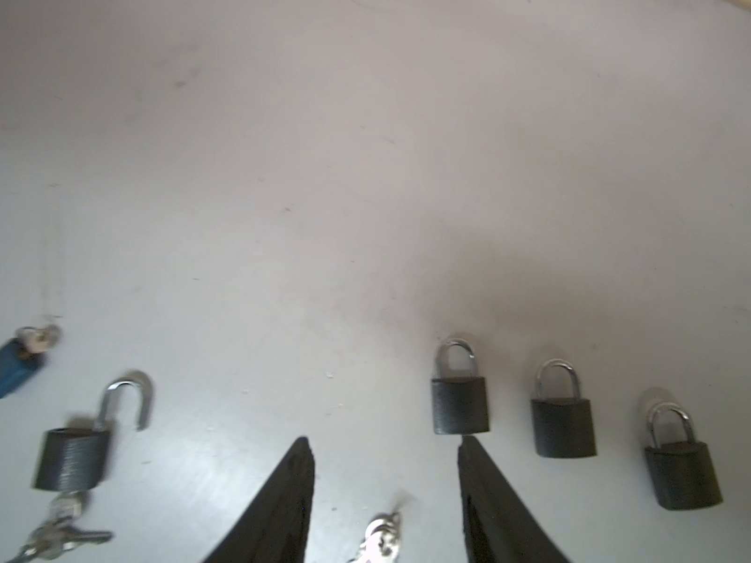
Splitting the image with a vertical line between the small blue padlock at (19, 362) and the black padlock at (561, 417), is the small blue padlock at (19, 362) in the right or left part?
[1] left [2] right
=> 1
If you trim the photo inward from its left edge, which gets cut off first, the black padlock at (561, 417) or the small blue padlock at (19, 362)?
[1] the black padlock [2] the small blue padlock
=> 2
